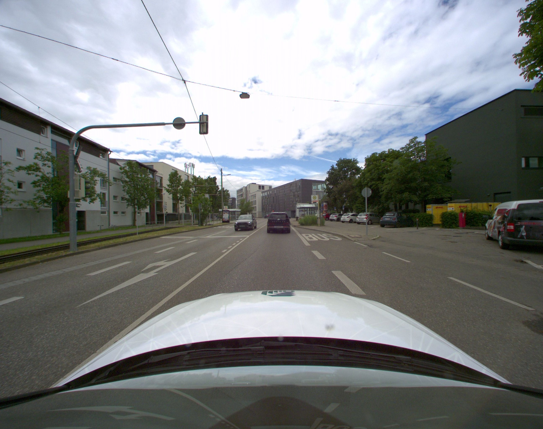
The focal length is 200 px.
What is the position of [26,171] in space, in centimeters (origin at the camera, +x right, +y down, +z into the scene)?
(-2185, -358, 1783)

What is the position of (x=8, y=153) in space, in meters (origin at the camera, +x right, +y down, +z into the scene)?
(-21.74, -4.83, 16.57)

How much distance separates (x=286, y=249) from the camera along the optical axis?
8.55m

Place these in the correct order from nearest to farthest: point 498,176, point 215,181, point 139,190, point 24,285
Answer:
1. point 24,285
2. point 498,176
3. point 139,190
4. point 215,181

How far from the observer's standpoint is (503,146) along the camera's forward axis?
18500 millimetres

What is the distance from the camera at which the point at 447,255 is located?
6.70 meters

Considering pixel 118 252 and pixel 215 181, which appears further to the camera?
pixel 215 181

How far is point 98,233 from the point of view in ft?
70.0

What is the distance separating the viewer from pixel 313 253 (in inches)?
304

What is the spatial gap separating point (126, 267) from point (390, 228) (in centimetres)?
1841

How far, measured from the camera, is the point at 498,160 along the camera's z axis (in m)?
18.9

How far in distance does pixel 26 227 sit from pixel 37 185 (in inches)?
155

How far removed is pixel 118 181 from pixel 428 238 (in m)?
38.1

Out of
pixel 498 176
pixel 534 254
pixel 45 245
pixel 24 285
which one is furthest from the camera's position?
pixel 498 176

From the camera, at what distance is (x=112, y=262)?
22.8 ft

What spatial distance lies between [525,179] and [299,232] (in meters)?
20.2

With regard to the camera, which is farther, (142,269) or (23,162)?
(23,162)

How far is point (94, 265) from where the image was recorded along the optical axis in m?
6.67

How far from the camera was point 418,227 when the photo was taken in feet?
58.4

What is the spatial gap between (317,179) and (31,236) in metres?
66.5

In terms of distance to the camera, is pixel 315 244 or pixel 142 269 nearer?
pixel 142 269

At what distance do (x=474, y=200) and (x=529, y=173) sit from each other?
4325mm

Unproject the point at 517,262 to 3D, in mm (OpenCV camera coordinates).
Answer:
(6877, 1370, 5761)
